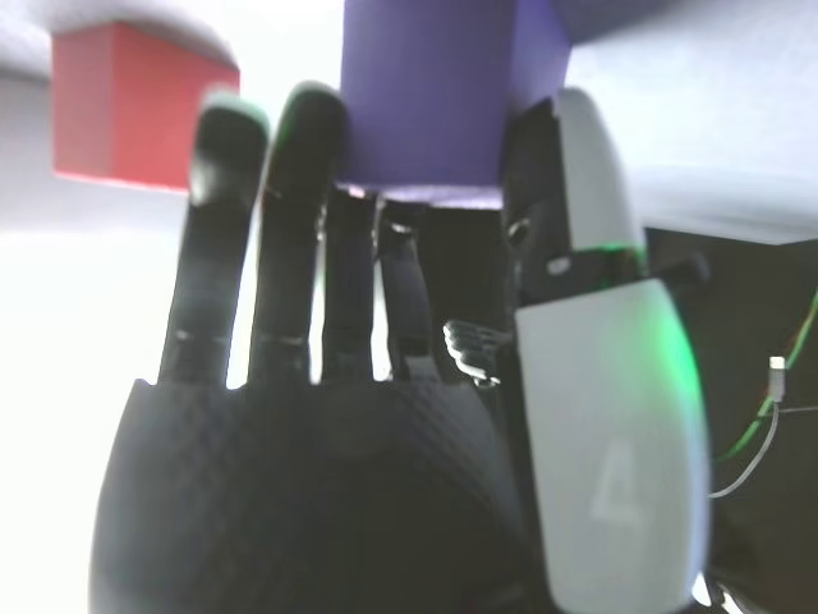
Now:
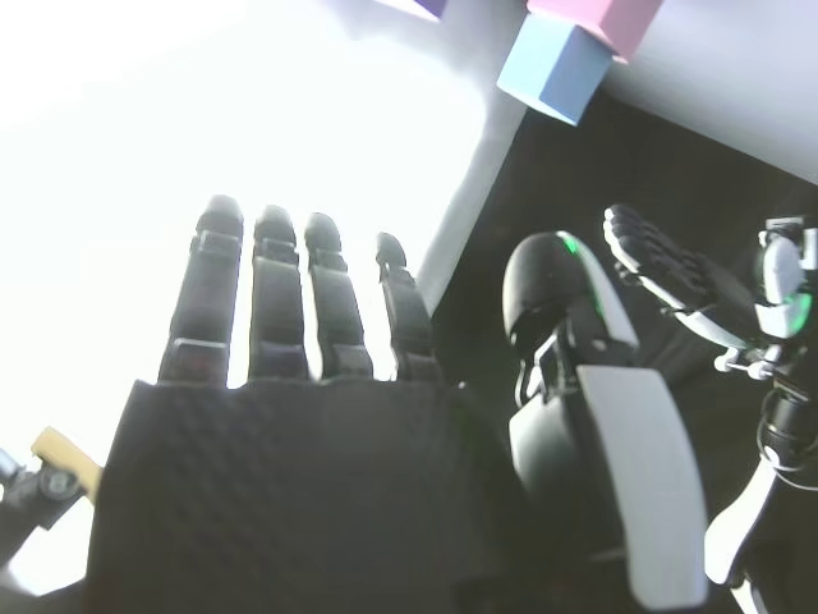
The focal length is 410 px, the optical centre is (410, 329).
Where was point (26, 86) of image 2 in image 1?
out of view
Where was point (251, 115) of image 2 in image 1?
[142, 342]
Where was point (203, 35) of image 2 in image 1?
[83, 300]
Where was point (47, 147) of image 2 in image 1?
out of view
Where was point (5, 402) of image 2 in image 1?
out of view
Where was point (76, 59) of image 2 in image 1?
out of view
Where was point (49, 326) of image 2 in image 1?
out of view
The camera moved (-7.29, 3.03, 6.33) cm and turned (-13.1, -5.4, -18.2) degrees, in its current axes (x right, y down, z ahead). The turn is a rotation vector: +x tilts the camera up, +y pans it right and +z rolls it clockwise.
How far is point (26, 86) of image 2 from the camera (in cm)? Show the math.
Match in image 1: out of view, so can't triangulate
Depth ≈ 24.3 cm
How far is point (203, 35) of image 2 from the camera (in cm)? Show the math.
Match in image 1: (83, 300)
Lens distortion: too large to triangulate
Depth ≈ 30.1 cm
